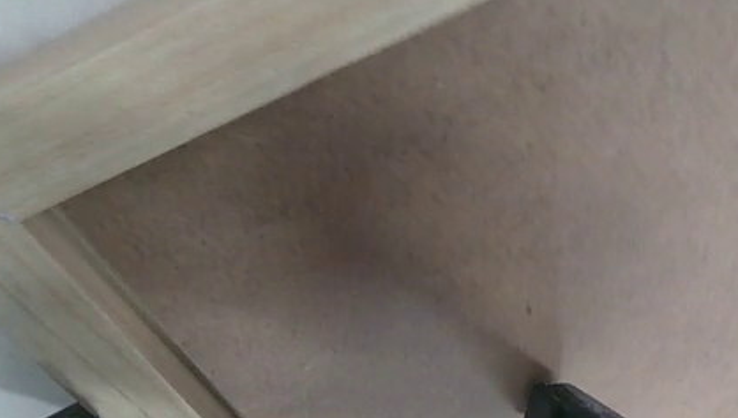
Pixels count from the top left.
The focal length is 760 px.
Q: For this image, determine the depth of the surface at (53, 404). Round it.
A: about 0.14 metres
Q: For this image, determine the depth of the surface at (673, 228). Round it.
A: about 0.13 metres
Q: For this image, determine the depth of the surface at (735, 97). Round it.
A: about 0.12 metres
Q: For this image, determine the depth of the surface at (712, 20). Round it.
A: about 0.11 metres
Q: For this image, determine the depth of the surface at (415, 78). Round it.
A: about 0.11 metres
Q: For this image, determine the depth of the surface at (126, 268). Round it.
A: about 0.12 metres
